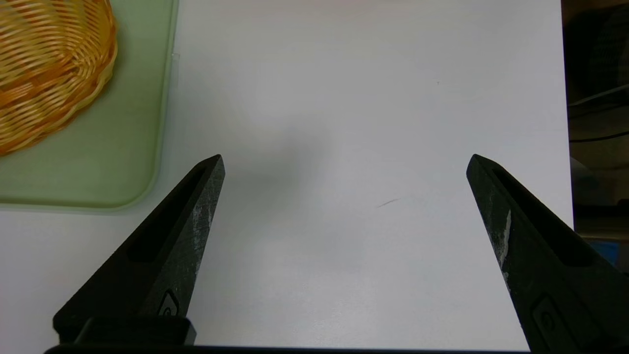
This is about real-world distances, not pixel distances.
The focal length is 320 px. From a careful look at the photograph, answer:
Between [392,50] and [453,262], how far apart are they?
0.698 ft

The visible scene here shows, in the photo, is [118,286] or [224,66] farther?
[224,66]

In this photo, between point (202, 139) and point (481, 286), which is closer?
point (202, 139)

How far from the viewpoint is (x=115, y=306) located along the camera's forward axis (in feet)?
0.192

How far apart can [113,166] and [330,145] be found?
0.182 metres

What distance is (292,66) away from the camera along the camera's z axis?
29.6 cm

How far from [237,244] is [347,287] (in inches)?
4.01

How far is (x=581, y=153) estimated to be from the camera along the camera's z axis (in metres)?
1.277

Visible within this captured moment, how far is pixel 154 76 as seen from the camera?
0.272 metres

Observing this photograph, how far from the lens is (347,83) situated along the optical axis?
30.3cm

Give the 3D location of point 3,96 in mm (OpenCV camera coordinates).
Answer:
(-234, -62, 236)

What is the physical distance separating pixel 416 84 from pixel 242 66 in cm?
16.9

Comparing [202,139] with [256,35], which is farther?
[256,35]

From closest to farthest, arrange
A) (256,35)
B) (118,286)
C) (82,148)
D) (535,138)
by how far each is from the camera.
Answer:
(118,286) < (82,148) < (256,35) < (535,138)

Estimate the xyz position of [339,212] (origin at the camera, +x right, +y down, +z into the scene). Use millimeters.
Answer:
(20, 29, 285)

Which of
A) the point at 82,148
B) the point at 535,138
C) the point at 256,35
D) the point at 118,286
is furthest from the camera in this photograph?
the point at 535,138

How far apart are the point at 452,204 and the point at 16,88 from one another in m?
0.374

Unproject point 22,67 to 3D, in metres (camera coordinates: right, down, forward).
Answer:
(-0.224, -0.085, 0.241)

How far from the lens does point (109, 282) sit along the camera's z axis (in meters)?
0.063

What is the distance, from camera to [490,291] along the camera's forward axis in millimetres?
299

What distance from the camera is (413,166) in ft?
0.994

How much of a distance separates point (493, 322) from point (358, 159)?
0.199 metres

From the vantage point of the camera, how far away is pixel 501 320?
297 millimetres
